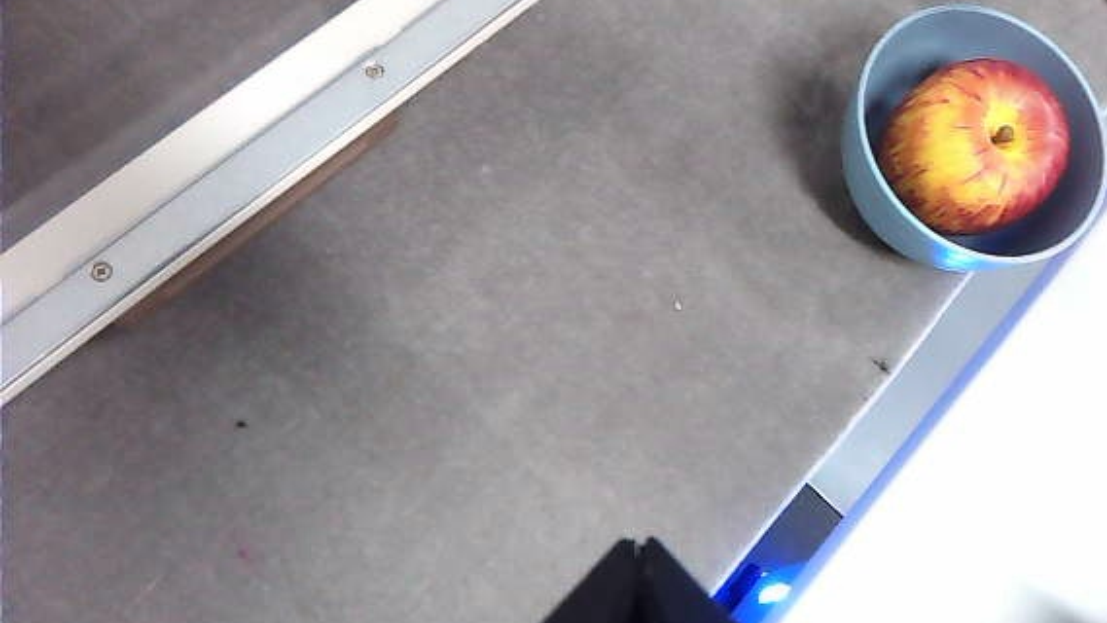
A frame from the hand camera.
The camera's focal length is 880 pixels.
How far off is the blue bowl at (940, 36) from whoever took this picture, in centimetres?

39.8 centimetres

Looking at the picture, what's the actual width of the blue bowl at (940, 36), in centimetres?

11.5 centimetres

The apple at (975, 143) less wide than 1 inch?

No

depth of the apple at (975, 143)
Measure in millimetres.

376 millimetres

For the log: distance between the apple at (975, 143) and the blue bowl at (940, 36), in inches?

2.3 inches

